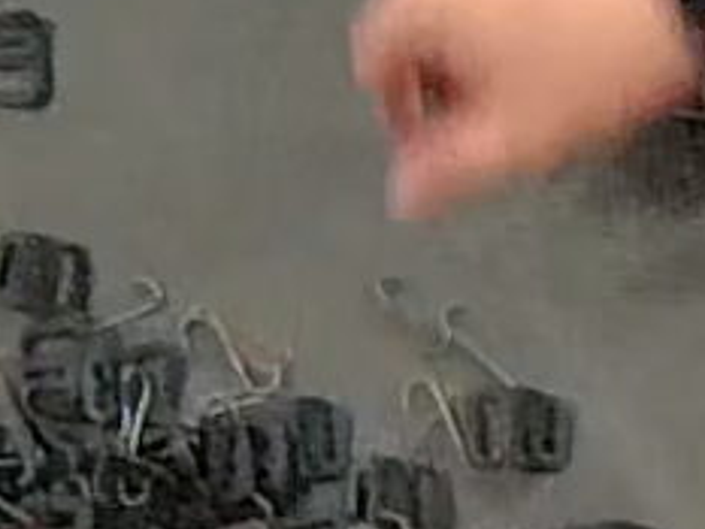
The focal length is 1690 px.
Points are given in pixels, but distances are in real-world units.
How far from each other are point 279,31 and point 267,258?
8.1 cm

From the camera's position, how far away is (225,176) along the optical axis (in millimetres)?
555

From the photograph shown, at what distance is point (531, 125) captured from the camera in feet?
1.409

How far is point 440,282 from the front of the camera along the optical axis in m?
0.535

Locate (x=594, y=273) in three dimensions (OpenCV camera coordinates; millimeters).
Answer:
(77, 3, 536)

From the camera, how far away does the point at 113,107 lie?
22.05 inches

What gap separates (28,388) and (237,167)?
10.0cm

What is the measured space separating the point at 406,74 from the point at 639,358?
0.138 meters

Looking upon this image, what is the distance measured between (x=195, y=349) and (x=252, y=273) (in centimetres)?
3.1

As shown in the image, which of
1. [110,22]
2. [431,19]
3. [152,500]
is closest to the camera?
[431,19]

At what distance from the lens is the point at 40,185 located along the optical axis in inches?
21.54

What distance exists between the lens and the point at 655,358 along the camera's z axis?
53.0 centimetres

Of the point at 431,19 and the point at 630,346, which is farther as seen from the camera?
the point at 630,346

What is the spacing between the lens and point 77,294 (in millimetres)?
536

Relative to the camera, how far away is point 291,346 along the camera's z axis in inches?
20.89

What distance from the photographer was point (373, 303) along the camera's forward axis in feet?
1.755

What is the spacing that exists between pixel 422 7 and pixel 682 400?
162 mm

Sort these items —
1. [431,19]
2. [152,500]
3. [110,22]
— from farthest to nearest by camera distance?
[110,22] → [152,500] → [431,19]

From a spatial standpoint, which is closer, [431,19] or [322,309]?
[431,19]

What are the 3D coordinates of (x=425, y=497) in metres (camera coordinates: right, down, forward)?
(0.022, 0.071, 0.515)

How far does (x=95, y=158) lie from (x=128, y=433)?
0.310 feet

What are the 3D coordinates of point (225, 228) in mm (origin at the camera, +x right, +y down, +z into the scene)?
(-41, -12, 547)

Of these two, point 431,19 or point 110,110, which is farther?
point 110,110
